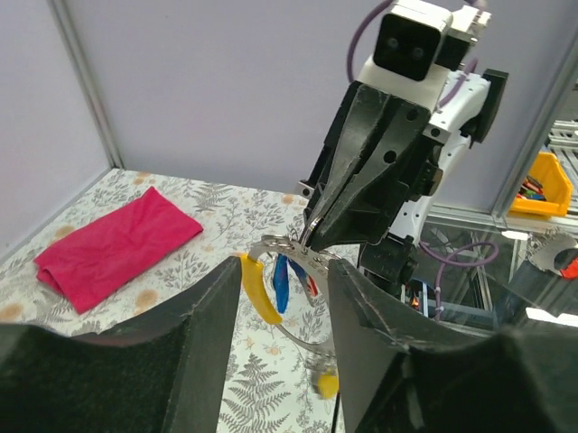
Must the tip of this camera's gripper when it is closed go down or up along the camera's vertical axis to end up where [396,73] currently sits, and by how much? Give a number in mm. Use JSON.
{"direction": "up", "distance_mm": 120}

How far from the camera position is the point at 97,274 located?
657mm

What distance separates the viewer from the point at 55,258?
0.677m

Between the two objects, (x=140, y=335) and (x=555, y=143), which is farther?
(x=555, y=143)

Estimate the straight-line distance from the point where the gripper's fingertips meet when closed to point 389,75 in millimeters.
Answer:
166

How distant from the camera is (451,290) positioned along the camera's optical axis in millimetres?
661

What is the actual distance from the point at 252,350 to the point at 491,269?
1.634 ft

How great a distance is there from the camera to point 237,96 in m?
0.809

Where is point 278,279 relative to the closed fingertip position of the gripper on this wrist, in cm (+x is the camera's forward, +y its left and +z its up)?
(6.6, 0.4, -1.7)

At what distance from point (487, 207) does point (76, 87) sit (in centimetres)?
104.0

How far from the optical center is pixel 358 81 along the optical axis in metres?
0.244

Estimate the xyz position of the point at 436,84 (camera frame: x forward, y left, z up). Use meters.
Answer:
(0.235, -0.098, 0.093)

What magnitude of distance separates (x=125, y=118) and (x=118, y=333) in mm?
995

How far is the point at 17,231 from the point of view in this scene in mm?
766

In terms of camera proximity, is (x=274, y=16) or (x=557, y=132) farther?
(x=557, y=132)

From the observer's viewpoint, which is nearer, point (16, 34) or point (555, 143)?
point (16, 34)

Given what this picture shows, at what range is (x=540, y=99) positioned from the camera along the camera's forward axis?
2.149 ft

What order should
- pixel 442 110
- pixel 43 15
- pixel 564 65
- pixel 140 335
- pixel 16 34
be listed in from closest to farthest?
pixel 140 335
pixel 442 110
pixel 564 65
pixel 16 34
pixel 43 15

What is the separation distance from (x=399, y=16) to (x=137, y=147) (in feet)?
3.012

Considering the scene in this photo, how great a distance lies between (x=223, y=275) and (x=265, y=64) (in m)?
0.725

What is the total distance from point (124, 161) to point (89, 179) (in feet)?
0.390

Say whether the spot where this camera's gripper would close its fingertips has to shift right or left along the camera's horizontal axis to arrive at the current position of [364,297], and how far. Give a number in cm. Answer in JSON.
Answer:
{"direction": "right", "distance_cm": 2.4}

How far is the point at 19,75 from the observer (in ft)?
2.358

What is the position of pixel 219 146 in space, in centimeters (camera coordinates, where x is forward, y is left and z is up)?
(90.9, 18.7, 19.4)

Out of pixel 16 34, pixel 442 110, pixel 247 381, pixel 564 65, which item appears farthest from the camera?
pixel 16 34

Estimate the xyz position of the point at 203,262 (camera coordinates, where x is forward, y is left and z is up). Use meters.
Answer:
(0.710, 0.177, -0.082)

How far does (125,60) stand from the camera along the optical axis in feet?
2.697
